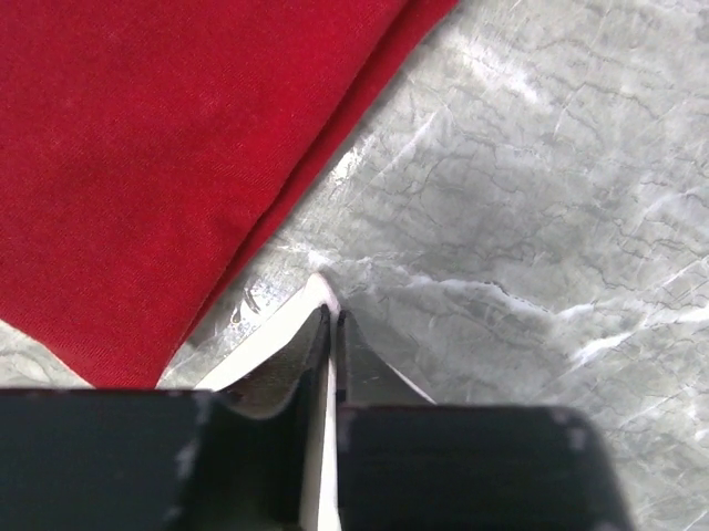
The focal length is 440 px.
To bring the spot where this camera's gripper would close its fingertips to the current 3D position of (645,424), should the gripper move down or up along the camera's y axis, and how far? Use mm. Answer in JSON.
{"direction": "down", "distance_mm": 38}

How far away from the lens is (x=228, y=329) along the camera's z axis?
158 millimetres

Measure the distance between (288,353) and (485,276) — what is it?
7.8cm

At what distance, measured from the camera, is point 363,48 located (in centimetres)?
11.8

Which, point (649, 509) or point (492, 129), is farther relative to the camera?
point (649, 509)

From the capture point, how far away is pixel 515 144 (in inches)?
5.45

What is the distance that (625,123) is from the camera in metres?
0.135

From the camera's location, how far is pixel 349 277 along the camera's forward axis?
0.495 ft

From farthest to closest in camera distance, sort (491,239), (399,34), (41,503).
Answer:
1. (491,239)
2. (399,34)
3. (41,503)

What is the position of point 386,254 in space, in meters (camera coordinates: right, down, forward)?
(0.011, -0.005, 0.148)

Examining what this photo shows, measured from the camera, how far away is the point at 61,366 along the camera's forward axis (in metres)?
0.167

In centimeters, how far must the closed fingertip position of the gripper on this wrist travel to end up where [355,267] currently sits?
1.9

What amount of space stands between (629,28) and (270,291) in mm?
141

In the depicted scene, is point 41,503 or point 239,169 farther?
point 239,169

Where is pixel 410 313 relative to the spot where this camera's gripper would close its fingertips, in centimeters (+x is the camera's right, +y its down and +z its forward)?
(2.6, -0.2, 0.2)

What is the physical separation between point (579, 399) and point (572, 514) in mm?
144

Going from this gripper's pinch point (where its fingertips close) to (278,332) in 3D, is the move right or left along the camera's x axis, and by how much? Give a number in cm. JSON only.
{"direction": "left", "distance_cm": 2.1}

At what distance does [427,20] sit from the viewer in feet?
0.404

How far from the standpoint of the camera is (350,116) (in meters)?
0.134

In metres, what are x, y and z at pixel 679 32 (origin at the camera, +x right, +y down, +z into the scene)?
(0.098, -0.071, 0.129)

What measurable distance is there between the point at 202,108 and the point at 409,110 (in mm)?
65

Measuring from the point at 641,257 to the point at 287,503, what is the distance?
13.6 cm

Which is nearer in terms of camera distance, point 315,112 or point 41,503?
point 41,503

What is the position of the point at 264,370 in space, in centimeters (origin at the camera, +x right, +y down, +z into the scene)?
(-1.9, 2.1, 9.1)

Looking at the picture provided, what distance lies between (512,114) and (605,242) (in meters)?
0.052

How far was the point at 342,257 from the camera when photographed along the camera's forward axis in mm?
150

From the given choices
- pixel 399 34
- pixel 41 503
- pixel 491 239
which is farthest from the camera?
pixel 491 239
